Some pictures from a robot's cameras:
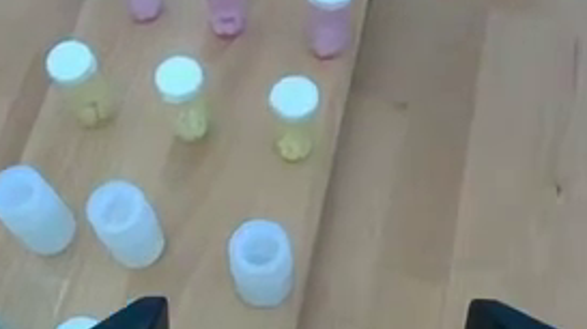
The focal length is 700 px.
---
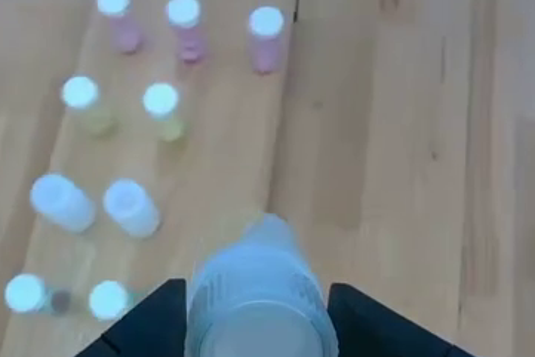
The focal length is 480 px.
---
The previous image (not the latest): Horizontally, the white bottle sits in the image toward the left.
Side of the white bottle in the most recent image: left.
